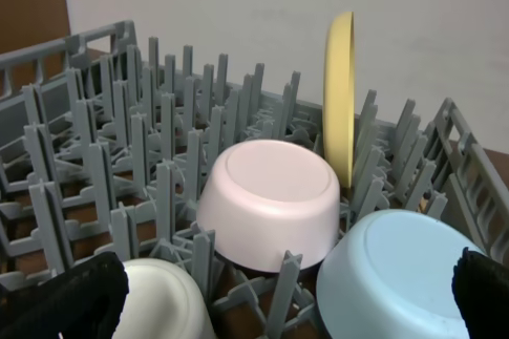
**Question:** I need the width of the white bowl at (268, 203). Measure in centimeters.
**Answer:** Just about 10.1 cm.

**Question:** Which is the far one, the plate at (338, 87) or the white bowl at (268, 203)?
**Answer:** My answer is the plate.

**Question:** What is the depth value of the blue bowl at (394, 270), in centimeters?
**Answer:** I'd say 19.4 cm.

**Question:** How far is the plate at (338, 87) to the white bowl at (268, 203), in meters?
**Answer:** It's about 0.116 m.

